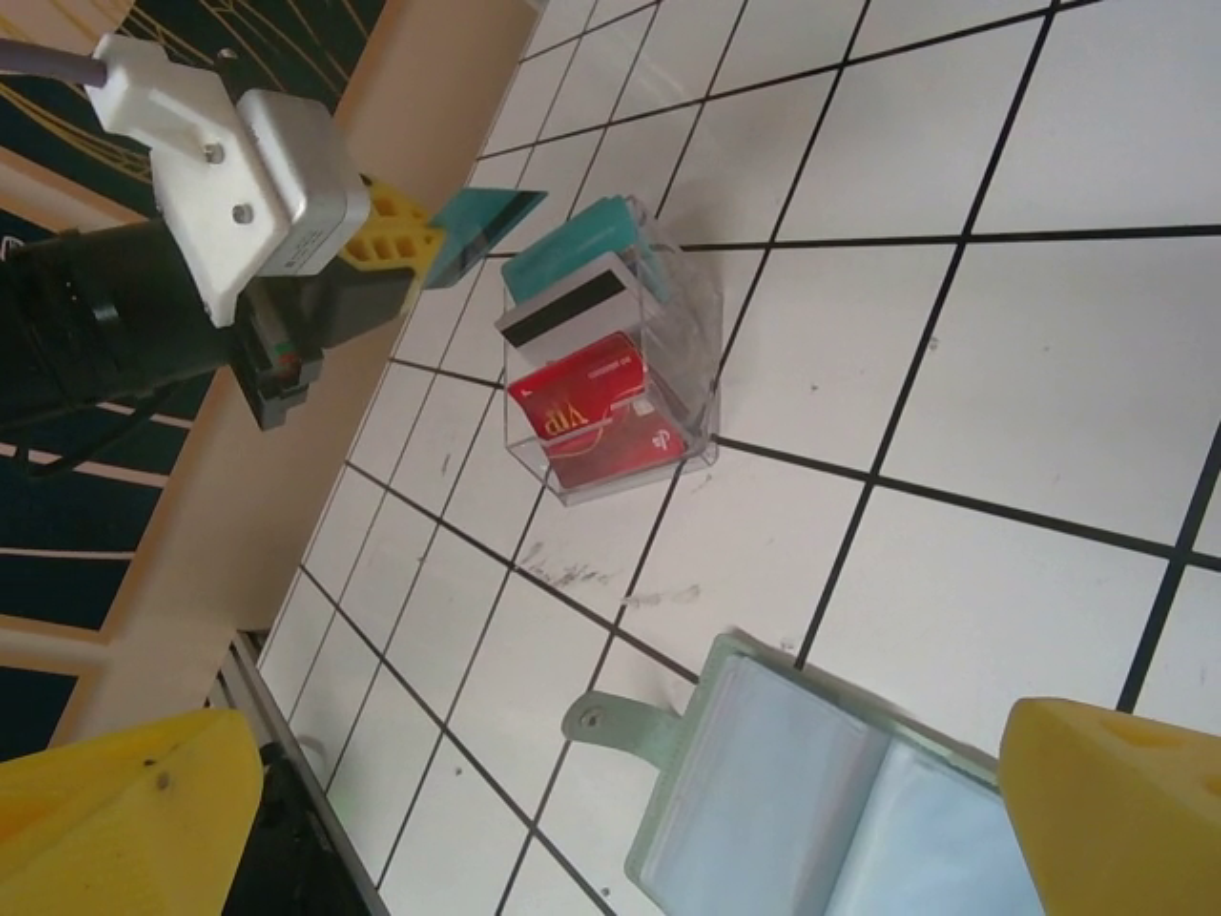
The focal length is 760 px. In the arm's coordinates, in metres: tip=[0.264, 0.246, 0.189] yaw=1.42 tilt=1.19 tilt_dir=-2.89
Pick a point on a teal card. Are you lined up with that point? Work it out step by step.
Teal card: at (489, 214)
Going straight down, the gripper lands at: (1091, 842)
Error right in the picture ≈ -0.121 m
Error up in the picture ≈ 0.246 m
Picture right, in the arm's axes = (cos(yaw), sin(yaw)) = (cos(1.42), sin(1.42)) = (0.150, 0.989)
Picture up, in the arm's axes = (-sin(yaw), cos(yaw)) = (-0.989, 0.150)
Move = error right · picture right + error up · picture up = -0.121 · (0.150, 0.989) + 0.246 · (-0.989, 0.150) = (-0.261, -0.083) m
Goal = tip + move = (0.264, 0.246) + (-0.261, -0.083) = (0.003, 0.163) m
Length of the move = √((-0.261)² + (-0.083)²) = 0.274 m
Lined up (within 0.02 m)? 0.274 ≥ 0.02, so no
